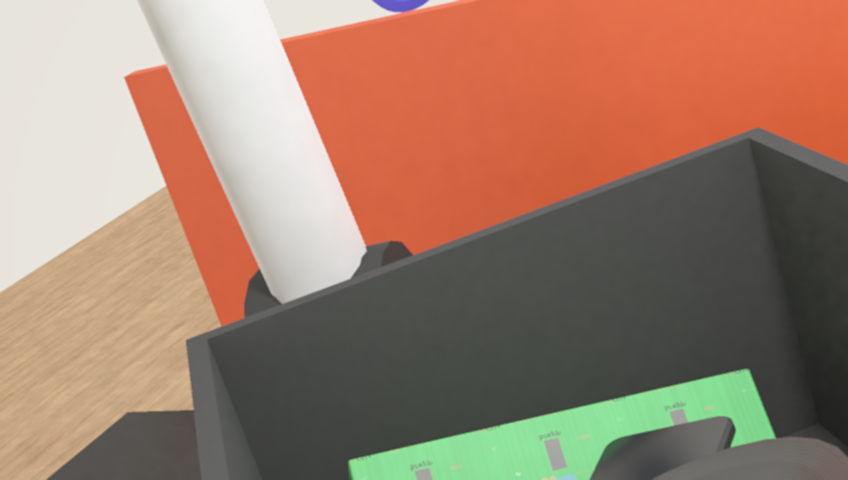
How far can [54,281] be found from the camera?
220.12 inches

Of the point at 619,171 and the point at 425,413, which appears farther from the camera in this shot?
the point at 619,171

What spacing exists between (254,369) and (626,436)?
256 mm

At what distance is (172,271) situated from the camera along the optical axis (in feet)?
17.074

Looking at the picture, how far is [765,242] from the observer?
0.925 metres

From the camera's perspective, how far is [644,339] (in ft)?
3.036

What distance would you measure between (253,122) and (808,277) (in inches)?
15.50

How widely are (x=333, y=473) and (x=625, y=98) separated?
0.463m

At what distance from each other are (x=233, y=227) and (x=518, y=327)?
0.636 meters

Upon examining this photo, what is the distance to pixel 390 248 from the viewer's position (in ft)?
3.503

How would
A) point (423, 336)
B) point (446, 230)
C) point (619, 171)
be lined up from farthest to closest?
point (446, 230) > point (619, 171) > point (423, 336)

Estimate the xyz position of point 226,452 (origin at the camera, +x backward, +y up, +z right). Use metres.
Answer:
(-0.708, -0.109, -0.101)

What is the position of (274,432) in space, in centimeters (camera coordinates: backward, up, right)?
(-88.9, -12.4, -9.6)

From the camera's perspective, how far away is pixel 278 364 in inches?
34.56

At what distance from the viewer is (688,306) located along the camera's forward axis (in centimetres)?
92.6

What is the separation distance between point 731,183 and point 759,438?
8.43 inches

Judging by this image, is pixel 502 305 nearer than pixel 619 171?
Yes

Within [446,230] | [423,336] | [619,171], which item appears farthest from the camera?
[446,230]

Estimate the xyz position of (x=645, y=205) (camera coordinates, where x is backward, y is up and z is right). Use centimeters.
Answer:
(-90.0, 2.3, 14.4)

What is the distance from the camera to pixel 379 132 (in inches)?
52.52

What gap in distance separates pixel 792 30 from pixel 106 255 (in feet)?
16.059

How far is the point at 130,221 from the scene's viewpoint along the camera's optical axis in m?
6.132
